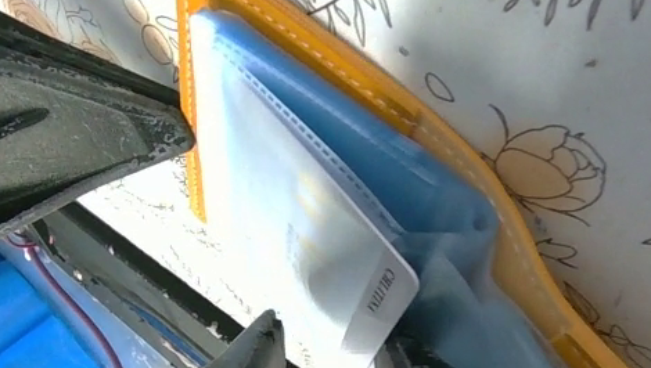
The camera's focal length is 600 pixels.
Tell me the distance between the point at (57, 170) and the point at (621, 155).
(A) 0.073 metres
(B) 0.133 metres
B
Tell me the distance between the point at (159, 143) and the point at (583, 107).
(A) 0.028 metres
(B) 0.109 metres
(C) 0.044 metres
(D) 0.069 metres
B
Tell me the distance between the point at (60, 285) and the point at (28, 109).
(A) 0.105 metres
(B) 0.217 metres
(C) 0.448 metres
C
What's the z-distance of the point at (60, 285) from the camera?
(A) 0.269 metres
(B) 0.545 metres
B
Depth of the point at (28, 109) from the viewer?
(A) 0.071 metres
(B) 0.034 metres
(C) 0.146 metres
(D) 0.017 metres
C
